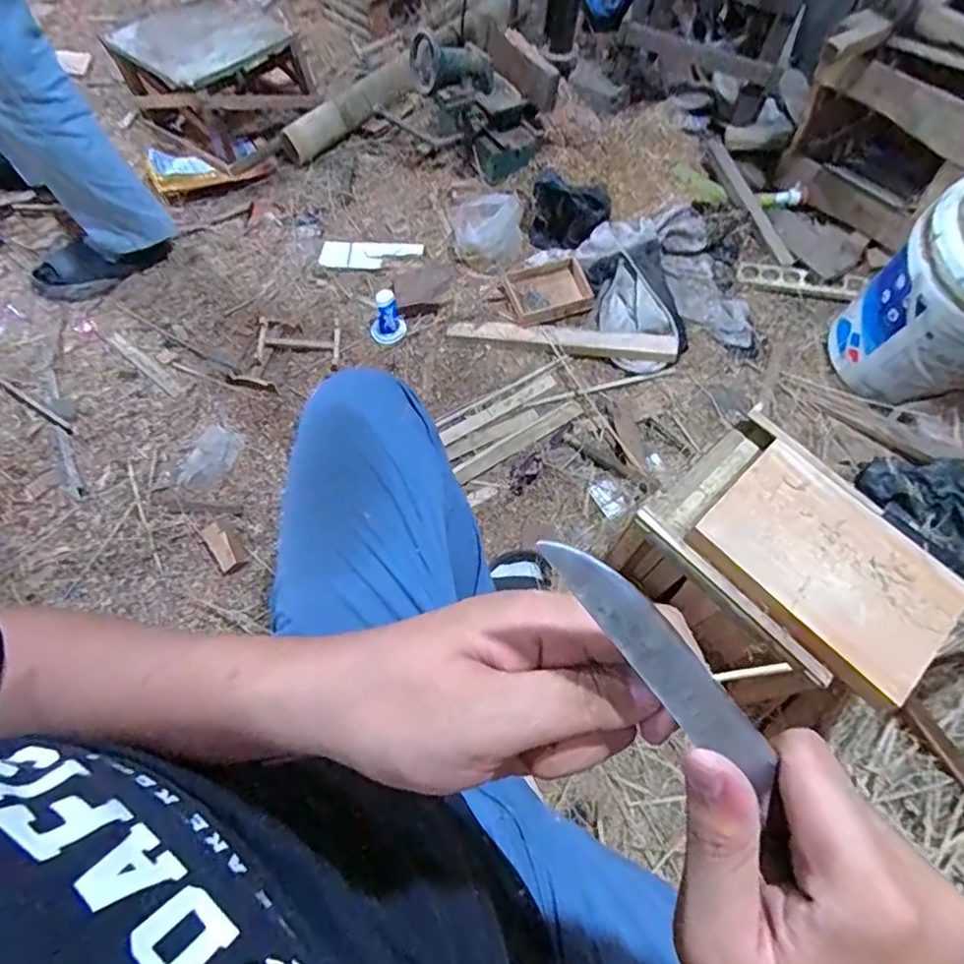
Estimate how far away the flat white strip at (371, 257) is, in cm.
129.6
